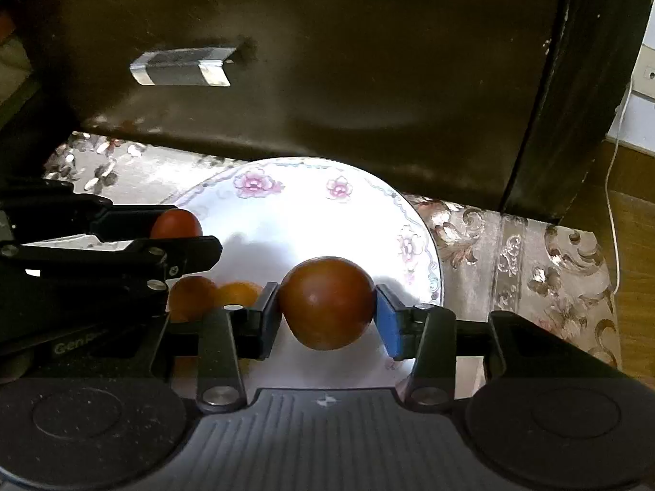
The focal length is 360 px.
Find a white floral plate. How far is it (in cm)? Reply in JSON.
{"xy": [279, 212], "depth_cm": 23.2}
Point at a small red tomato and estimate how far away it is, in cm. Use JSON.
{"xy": [175, 223], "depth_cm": 16.6}
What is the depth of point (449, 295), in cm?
19.0
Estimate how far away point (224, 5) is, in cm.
18.0
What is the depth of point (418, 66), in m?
0.17
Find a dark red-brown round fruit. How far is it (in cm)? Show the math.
Pixel: (327, 294)
Opposite edges: (281, 311), (373, 295)
Size in pixels = √((373 - 281)² + (311 - 295)²) = 93 px
Real size ≈ 3.4 cm
Distance = focal length · real size / size in pixels = 360 · 3.4 / 93 = 13.2 cm
